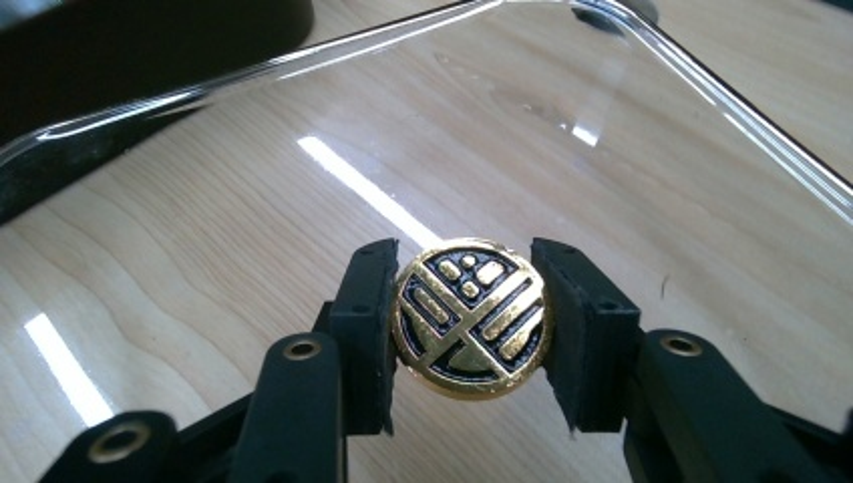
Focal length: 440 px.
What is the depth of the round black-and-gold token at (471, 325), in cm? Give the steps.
True size ~ 3.3 cm
Edge pixels: (471, 238), (471, 397)
Size in the image = 397 - 238 = 159 px
Depth = focal length * true size / size in the image = 440 * 3.3 / 159 = 9.1 cm
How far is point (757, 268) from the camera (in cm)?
17.1
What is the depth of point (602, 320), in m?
0.071
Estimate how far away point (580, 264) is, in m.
0.088
